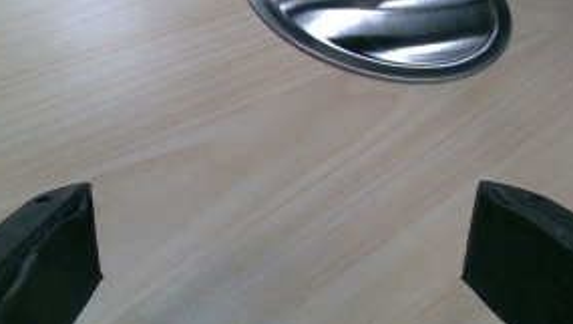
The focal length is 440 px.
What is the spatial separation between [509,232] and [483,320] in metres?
0.077

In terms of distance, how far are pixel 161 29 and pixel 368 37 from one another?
9.9 centimetres

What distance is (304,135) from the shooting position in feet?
0.596

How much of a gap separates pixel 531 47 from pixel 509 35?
1.3 centimetres

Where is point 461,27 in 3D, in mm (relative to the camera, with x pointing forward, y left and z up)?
(234, -88, 68)

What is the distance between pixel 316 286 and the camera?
0.146 meters

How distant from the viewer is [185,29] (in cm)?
20.5

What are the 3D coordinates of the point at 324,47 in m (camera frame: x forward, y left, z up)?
(0.210, -0.017, 0.054)

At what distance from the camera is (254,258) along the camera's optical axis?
0.483 feet

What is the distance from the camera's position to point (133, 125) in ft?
0.552

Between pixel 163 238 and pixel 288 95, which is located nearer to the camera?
pixel 163 238

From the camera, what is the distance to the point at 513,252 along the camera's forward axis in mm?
88

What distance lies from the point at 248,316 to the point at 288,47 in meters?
0.128

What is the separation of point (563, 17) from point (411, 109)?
5.27 inches

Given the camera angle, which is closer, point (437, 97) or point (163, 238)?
point (163, 238)

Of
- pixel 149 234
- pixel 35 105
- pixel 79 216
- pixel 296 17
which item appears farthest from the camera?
pixel 296 17

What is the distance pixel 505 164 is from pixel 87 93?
6.97 inches

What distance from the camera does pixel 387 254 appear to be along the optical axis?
0.519 ft

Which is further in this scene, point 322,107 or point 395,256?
point 322,107

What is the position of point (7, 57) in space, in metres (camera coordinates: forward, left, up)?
(0.176, 0.120, 0.045)

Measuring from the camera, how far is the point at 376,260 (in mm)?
156

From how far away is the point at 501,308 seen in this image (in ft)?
0.302

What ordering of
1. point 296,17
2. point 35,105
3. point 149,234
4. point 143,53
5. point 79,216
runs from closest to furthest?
point 79,216
point 149,234
point 35,105
point 143,53
point 296,17
